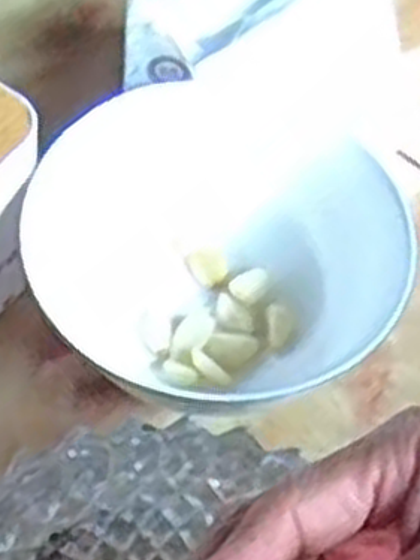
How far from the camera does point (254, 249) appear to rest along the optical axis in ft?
1.459

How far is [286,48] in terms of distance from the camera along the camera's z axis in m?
0.459

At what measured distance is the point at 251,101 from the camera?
45.3 centimetres

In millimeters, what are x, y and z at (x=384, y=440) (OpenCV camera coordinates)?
(47, 43, 292)

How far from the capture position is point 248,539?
27.6cm

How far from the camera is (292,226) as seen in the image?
438mm

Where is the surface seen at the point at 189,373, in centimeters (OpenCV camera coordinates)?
(-0.8, 3.5, 40.6)

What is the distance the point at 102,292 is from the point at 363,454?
0.565 ft

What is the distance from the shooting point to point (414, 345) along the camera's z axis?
1.488ft

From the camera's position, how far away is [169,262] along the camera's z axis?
44.4 cm

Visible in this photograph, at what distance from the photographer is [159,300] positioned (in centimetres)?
43.5

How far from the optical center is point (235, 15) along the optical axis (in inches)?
17.89

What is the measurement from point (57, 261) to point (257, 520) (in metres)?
0.181

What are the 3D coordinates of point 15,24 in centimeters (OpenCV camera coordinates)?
(-9.8, -12.8, 53.6)
